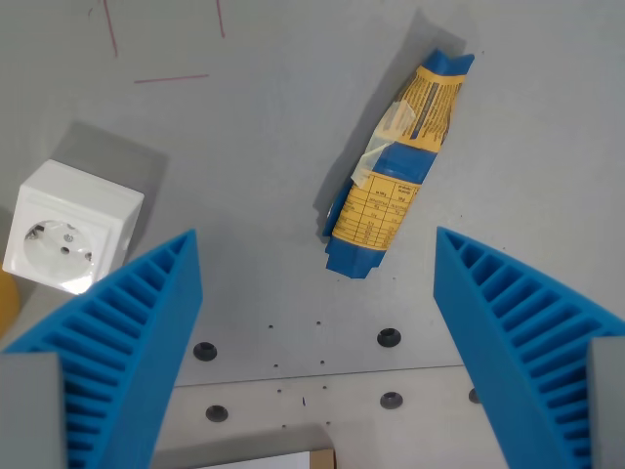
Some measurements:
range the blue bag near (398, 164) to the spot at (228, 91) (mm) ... 114
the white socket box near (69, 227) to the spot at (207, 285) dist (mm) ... 102
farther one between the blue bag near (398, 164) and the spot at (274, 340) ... spot at (274, 340)
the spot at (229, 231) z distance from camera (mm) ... 407
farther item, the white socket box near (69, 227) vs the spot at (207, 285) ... spot at (207, 285)
